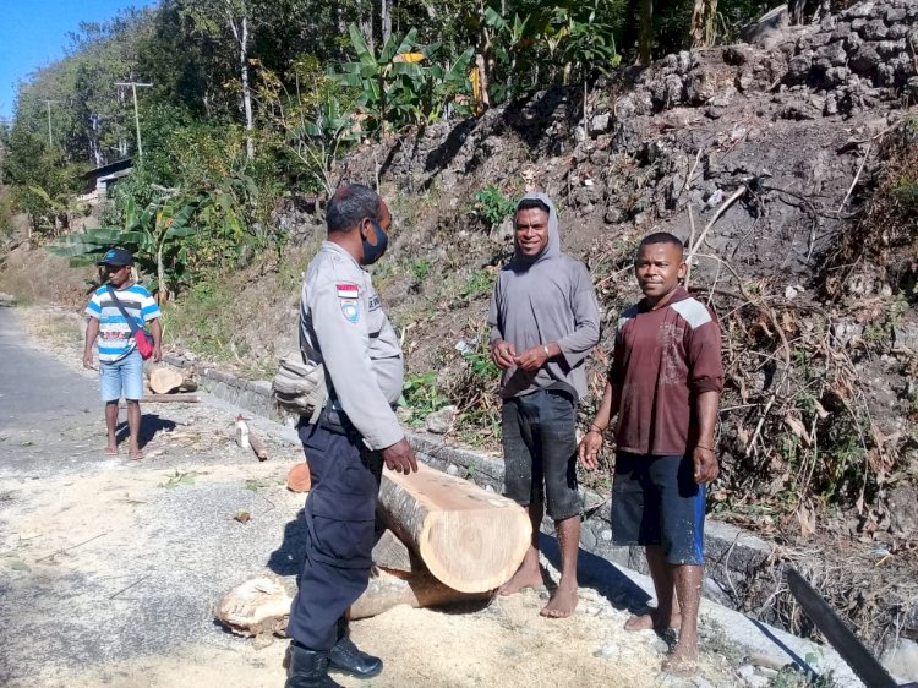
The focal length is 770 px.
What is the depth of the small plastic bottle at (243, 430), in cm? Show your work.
Opposite edges: (240, 415), (244, 449)
Actual size ≈ 32.6 cm
Size in the image = √((244 − 240)² + (449 − 415)²) = 34 px
Depth = focal length × actual size / size in the image = 770 × 32.6 / 34 = 738.3 cm
